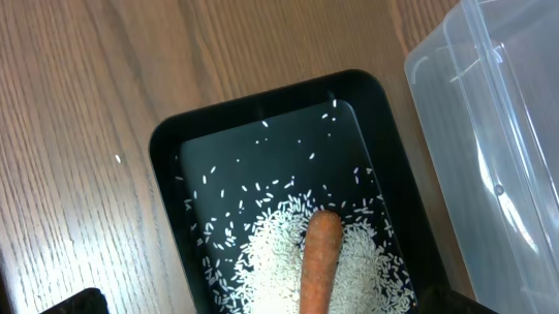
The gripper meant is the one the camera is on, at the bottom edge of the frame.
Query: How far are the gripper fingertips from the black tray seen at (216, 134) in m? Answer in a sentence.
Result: It measures 0.204 metres.
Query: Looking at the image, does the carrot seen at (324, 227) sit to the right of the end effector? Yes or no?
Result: yes
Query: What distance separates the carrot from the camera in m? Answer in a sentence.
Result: It's 0.260 metres away.
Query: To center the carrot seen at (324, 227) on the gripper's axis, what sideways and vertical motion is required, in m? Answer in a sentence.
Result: It's 0.049 metres to the right and 0.071 metres down.
